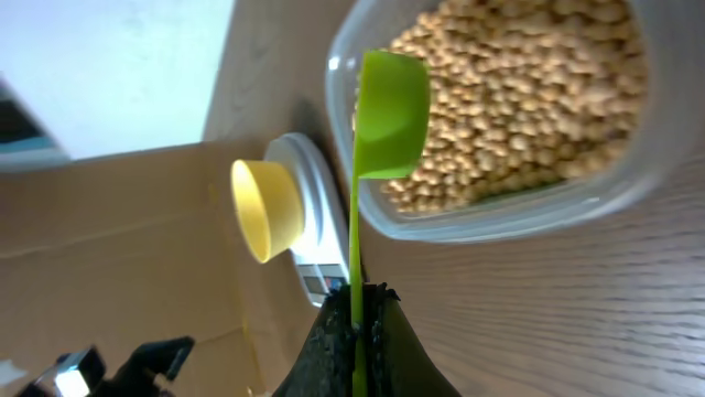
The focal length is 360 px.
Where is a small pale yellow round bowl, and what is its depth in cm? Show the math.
Pixel: (266, 192)
Edge pixels: (257, 161), (280, 252)
Span in pixels = √((280 - 257)² + (252 - 161)²) = 94 px
Physical span ≈ 10.0 cm
Depth = focal length · physical span / span in pixels = 360 · 10.0 / 94 = 38.3 cm
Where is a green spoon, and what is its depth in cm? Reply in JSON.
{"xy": [402, 119], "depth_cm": 11.8}
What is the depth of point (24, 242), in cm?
92.0
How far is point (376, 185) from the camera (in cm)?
20.8
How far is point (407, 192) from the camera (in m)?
0.193
